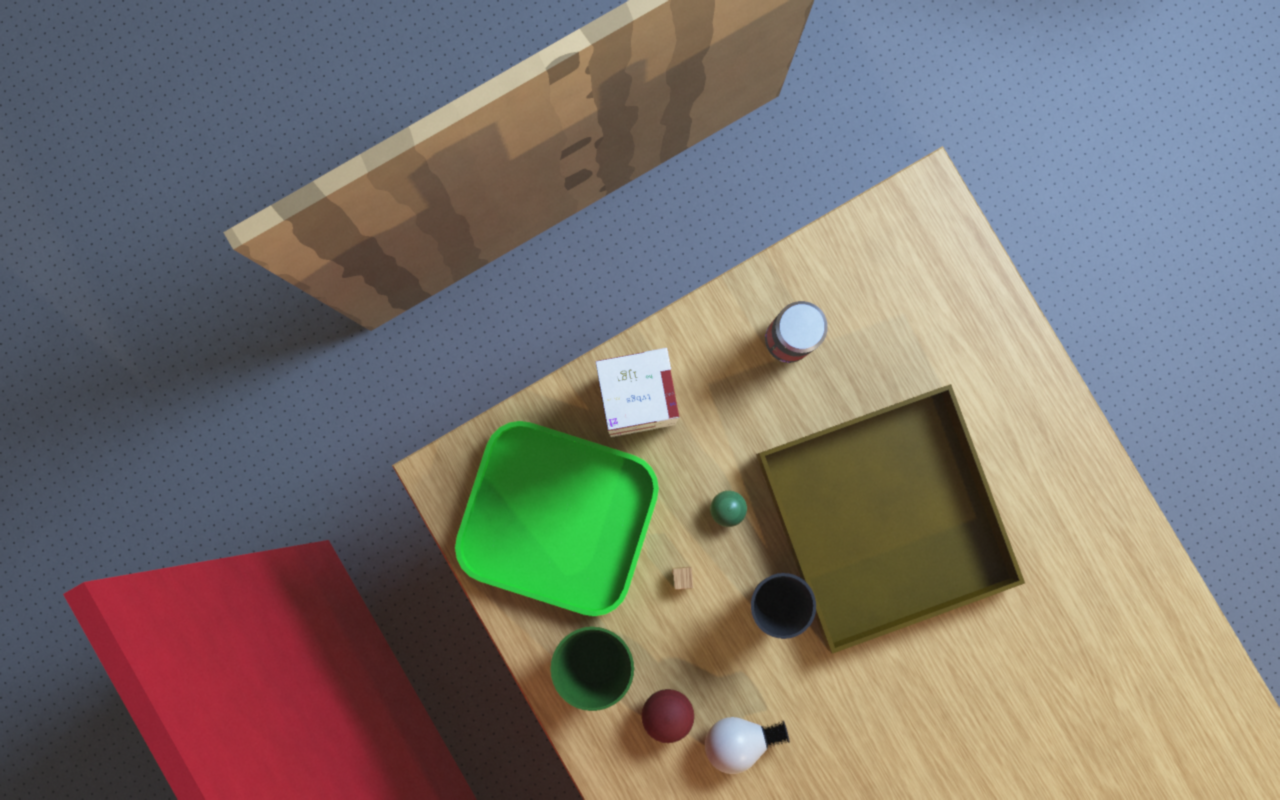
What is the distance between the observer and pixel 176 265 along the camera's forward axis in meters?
2.35

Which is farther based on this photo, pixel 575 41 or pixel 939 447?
pixel 939 447

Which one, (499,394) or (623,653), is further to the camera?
(499,394)

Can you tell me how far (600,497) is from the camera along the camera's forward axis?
5.509 feet

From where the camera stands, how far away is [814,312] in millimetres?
1560

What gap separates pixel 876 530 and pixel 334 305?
0.80 m

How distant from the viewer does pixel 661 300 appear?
2355 millimetres

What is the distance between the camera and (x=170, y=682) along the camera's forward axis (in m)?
1.36

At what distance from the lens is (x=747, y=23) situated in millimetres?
1830

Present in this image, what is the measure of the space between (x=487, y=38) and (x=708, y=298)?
0.87 metres

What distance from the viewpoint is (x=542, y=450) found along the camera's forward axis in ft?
5.52

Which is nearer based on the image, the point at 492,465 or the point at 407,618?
the point at 492,465

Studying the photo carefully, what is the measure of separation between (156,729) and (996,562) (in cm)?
89.0

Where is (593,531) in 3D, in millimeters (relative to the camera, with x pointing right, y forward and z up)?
(-51, 1677, -143)

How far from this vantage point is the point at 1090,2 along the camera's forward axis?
238.4cm

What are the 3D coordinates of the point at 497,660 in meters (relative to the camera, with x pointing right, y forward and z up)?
(-0.215, 2.323, -0.394)

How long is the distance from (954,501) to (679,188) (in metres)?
0.86
